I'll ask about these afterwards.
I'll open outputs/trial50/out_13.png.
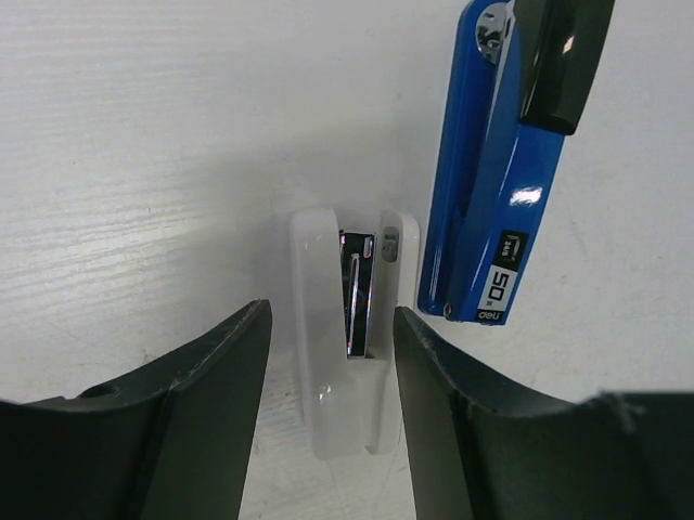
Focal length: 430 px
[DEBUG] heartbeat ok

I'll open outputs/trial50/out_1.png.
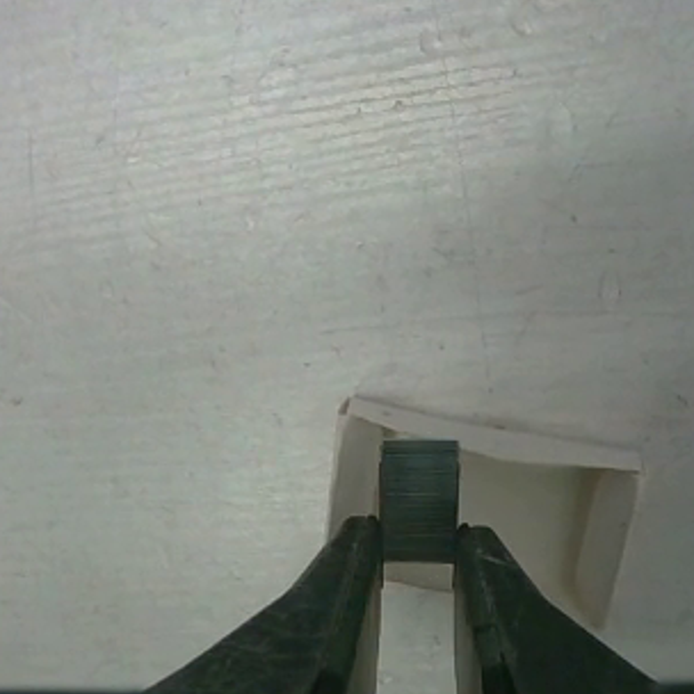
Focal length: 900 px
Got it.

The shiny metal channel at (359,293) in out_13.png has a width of 11 millimetres.
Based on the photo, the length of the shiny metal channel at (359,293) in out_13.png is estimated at 50 millimetres.
